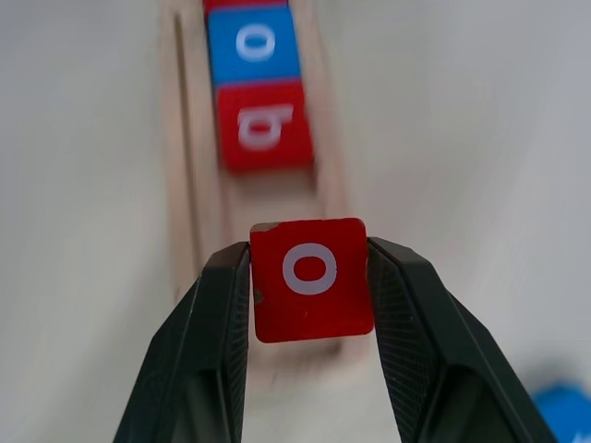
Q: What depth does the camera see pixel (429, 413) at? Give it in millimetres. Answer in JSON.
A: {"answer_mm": 61}
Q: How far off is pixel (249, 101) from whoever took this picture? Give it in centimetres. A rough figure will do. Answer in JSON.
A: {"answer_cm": 12}
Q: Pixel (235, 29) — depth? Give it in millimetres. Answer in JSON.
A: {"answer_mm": 122}
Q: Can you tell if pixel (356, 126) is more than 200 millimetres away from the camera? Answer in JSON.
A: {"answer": false}
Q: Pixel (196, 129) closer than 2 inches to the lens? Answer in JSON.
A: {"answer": false}
